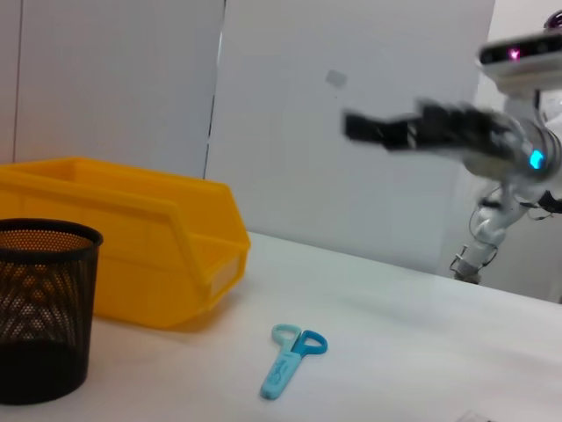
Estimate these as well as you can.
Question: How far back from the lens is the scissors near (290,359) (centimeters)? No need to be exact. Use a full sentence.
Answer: The scissors near (290,359) appears at a camera distance of 45 cm.

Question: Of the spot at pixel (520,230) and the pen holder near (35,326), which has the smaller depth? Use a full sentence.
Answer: When the spot at pixel (520,230) and the pen holder near (35,326) are compared by distance to the camera, the closer is the pen holder near (35,326).

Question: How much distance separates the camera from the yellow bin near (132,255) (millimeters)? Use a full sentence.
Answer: The estimated depth of the yellow bin near (132,255) from the camera is 467 mm.

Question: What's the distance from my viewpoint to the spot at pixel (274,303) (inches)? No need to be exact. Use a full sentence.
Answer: Seen from the camera, the spot at pixel (274,303) lies at a depth of 23 in.

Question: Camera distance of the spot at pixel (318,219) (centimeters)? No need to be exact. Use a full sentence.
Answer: In this image, the depth of the spot at pixel (318,219) is roughly 87 cm.

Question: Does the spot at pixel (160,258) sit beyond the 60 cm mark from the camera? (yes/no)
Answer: No

